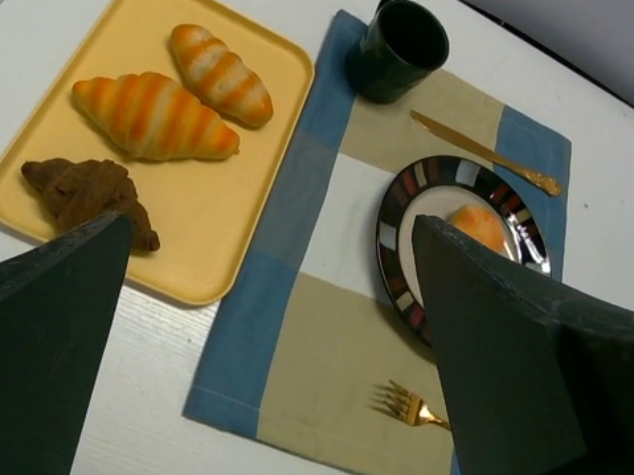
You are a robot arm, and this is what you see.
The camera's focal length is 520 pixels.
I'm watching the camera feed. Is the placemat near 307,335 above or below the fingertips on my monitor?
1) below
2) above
1) below
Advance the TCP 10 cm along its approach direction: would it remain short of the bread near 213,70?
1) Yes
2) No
1) Yes
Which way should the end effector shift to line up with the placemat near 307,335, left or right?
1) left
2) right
2) right
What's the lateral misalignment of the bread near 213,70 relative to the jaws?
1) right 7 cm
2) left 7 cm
2) left 7 cm
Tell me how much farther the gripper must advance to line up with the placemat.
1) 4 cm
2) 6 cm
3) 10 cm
3) 10 cm
